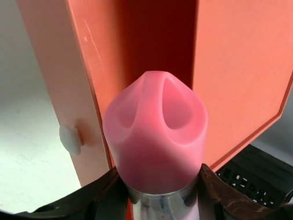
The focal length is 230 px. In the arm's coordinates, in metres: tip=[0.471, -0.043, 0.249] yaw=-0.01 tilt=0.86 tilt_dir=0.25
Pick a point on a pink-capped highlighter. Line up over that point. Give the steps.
Pink-capped highlighter: pixel (156, 134)
Where the gripper would land: (24, 73)
Error right in the picture ~ -0.025 m (as if seen from straight overhead; perspective puts the point's pixel right of the landing spot)
Error up in the picture ~ 0.053 m (as if seen from straight overhead; perspective puts the point's pixel below the landing spot)
Picture right, in the arm's axes = (cos(yaw), sin(yaw)) = (cos(-0.01), sin(-0.01)) = (1.000, -0.010)
Picture up, in the arm's axes = (-sin(yaw), cos(yaw)) = (0.010, 1.000)
Move = error right * picture right + error up * picture up = -0.025 * (1.000, -0.010) + 0.053 * (0.010, 1.000) = (-0.024, 0.053) m
New position = tip + move = (0.471, -0.043) + (-0.024, 0.053) = (0.447, 0.010) m
Length of the move = sqrt((-0.024)**2 + 0.053**2) = 0.058 m
Lined up before moving (within 0.02 m)? 0.058 >= 0.02, so no
